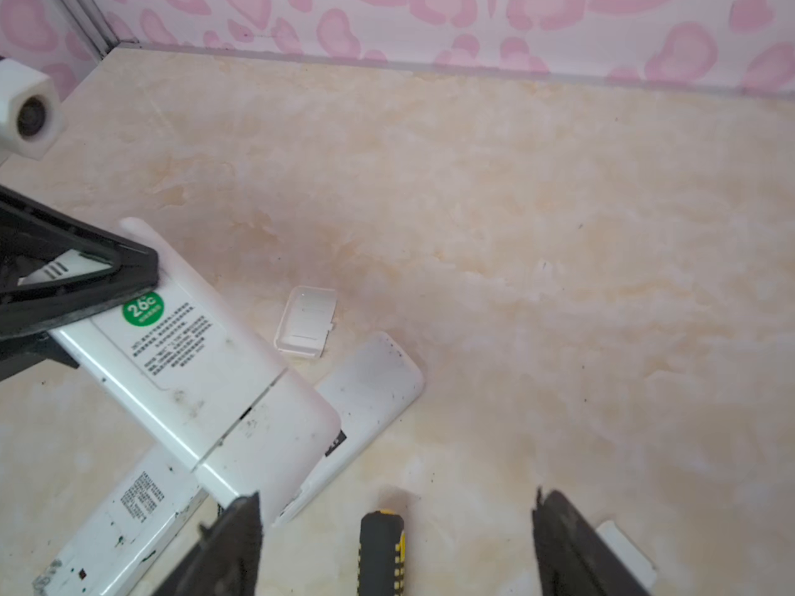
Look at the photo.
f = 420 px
1. Which side, left or right, should the arm veer to deliberately nudge the held remote?
left
2. Does dragging the held remote leftward take it away from the middle of the image?
yes
